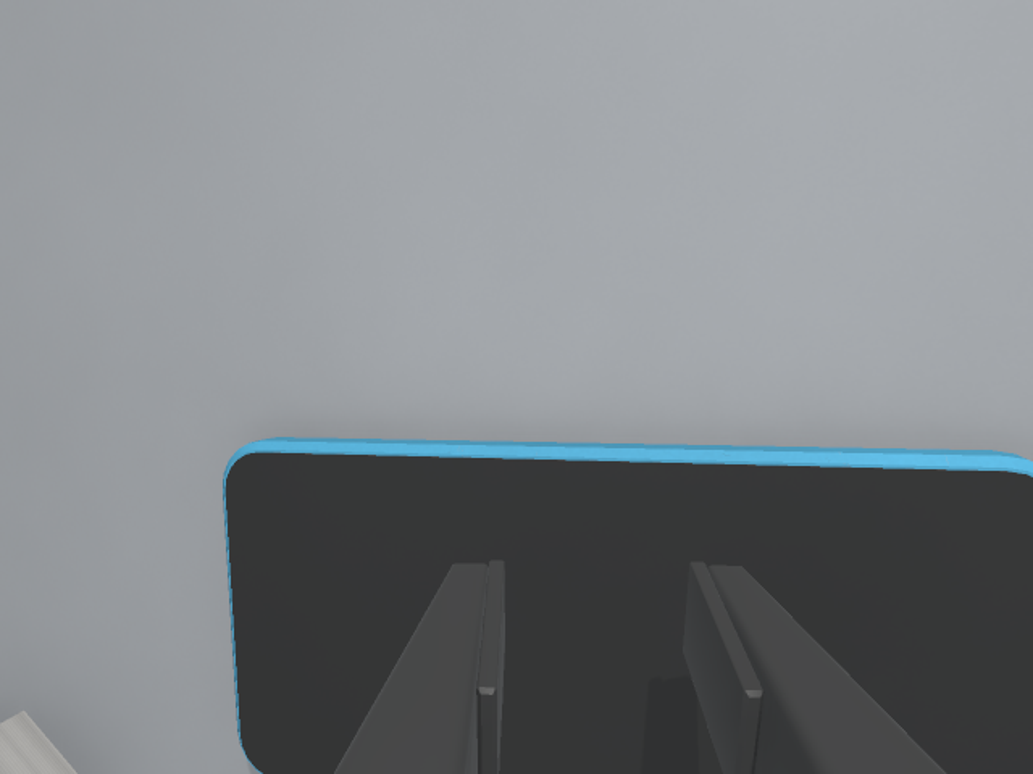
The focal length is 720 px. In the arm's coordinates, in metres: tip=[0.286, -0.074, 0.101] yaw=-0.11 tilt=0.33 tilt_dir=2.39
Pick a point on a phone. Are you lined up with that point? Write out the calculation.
Phone: pixel (614, 587)
Spot straight below the gripper: (615, 560)
Offset right in the picture: about -0.001 m
Offset up in the picture: about -0.004 m
Picture right, in the arm's axes = (cos(yaw), sin(yaw)) = (cos(-0.11), sin(-0.11)) = (0.994, -0.110)
Picture up, in the arm's axes = (-sin(yaw), cos(yaw)) = (0.110, 0.994)
Move = offset right * picture right + offset up * picture up = -0.001 * (0.994, -0.110) + (-0.004) * (0.110, 0.994) = (-0.001, -0.004) m
Target = tip + move = (0.286, -0.074) + (-0.001, -0.004) = (0.285, -0.078) m
Distance to move = sqrt((-0.001)^2 + (-0.004)^2) = 0.004 m
Lined up (within 0.02 m)? 0.004 < 0.02, so yes
